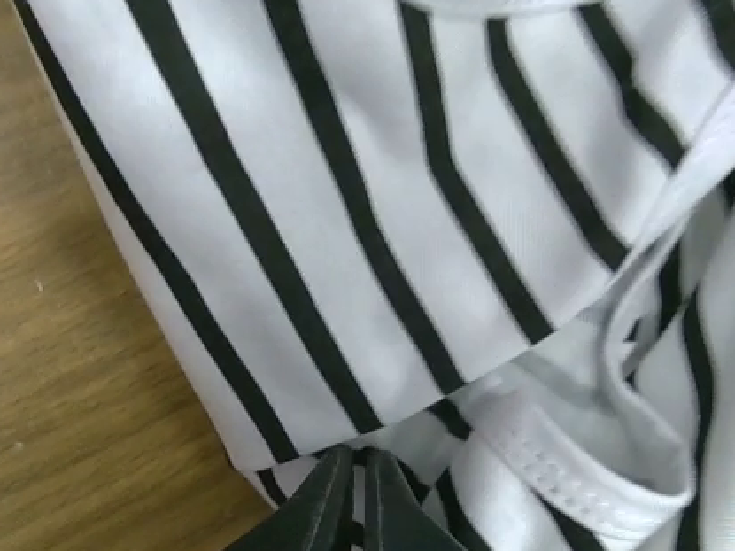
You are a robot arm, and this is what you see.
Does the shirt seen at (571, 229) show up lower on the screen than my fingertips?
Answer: Nope.
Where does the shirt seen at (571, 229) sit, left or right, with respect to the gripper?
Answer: Right.
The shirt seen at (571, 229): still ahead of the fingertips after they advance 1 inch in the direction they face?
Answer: Nope.
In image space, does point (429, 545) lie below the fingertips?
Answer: Yep.
